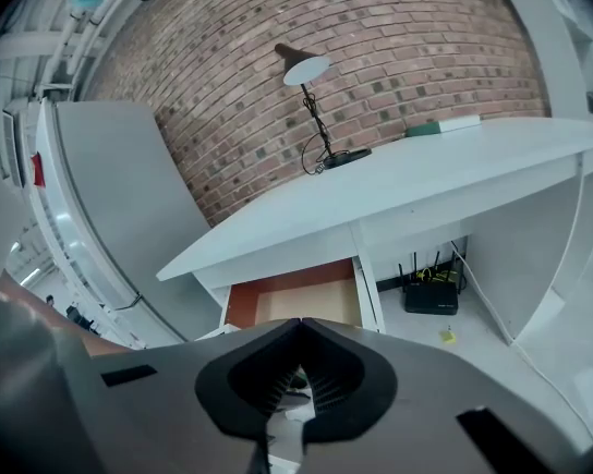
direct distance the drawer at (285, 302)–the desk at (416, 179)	354 mm
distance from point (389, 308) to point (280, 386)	913 mm
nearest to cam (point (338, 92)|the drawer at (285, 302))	the drawer at (285, 302)
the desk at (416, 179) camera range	118 mm
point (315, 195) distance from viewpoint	222 mm
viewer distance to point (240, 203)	811 mm
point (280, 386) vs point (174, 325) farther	point (174, 325)
